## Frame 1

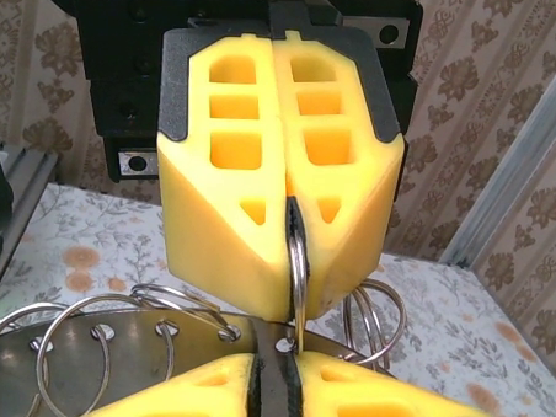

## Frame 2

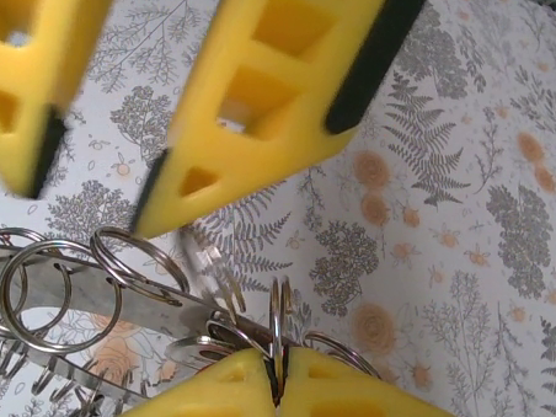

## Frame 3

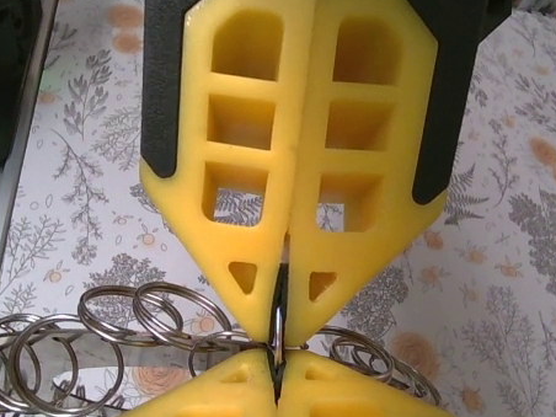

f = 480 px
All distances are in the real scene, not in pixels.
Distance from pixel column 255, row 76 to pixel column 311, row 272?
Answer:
38 mm
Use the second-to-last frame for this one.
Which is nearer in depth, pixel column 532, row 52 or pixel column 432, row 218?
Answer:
pixel column 432, row 218
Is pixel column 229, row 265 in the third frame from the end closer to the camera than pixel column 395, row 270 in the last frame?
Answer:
yes
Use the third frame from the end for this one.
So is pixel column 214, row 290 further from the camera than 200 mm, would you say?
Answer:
no
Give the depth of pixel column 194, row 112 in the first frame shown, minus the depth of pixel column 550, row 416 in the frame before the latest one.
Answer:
-326 mm
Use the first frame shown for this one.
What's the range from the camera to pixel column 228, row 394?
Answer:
75 mm
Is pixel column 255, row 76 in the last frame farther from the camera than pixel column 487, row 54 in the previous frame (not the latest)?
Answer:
no
